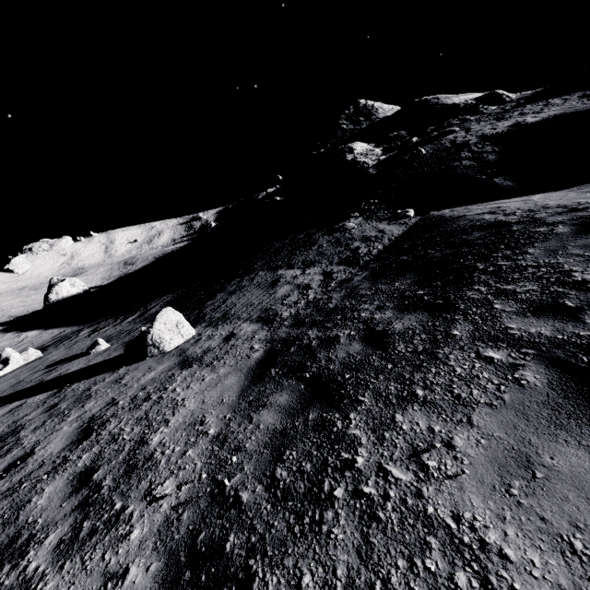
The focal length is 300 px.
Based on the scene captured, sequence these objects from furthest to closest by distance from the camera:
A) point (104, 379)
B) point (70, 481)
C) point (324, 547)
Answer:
point (104, 379) → point (70, 481) → point (324, 547)

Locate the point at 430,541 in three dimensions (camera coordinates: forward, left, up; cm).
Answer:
(173, -80, -145)

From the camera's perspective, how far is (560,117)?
1583 cm

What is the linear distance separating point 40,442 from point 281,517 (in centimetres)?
512

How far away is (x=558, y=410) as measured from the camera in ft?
7.22

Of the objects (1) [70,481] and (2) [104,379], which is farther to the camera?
(2) [104,379]

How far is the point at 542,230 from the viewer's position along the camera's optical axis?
5.51 m

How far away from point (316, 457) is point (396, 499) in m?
0.79

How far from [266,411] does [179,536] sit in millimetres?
1466

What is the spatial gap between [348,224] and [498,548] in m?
13.9

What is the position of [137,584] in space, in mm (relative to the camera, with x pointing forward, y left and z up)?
(2203, 1174, -2158)

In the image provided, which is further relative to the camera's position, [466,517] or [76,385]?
[76,385]

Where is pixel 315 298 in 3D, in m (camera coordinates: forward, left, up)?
(7.87, -0.55, -0.09)

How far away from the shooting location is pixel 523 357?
2803 millimetres

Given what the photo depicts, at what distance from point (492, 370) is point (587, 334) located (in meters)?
0.95

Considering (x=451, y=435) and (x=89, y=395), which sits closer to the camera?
(x=451, y=435)

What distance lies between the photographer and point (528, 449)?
6.62 ft

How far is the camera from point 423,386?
2893 millimetres

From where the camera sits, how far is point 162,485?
3.09 meters

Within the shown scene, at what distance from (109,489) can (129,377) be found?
398 cm

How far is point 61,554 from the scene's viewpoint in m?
2.66

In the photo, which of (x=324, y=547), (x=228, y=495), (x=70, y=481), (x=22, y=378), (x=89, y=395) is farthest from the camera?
(x=22, y=378)

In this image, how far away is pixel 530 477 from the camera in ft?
6.09
